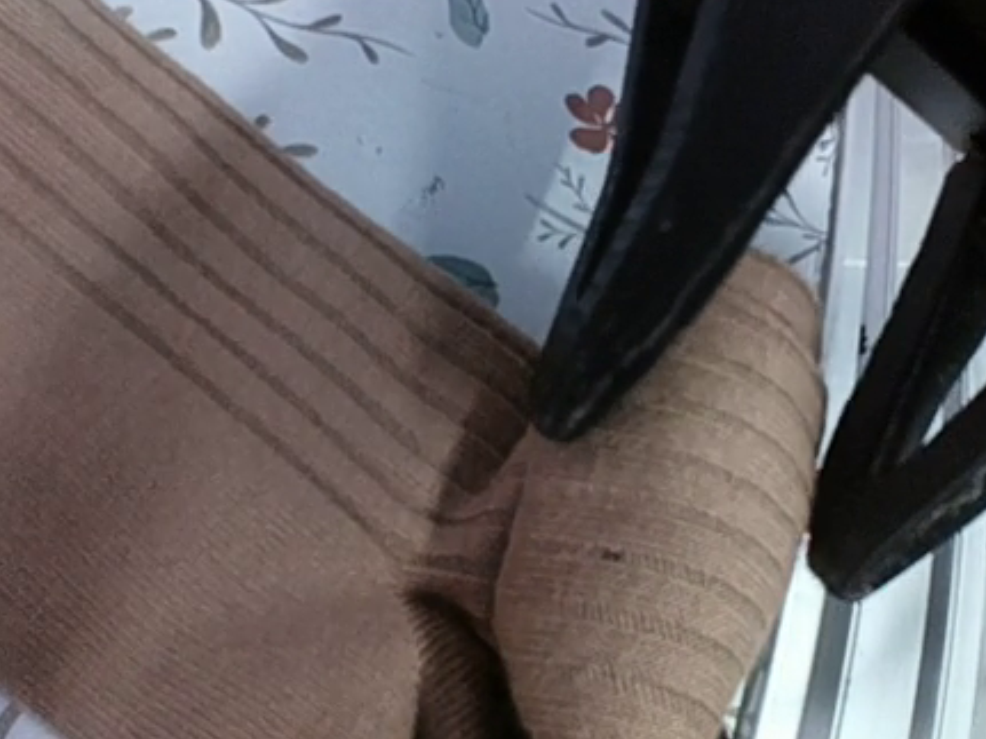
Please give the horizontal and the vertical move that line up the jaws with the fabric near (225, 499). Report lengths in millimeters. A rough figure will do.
left by 45; up by 32
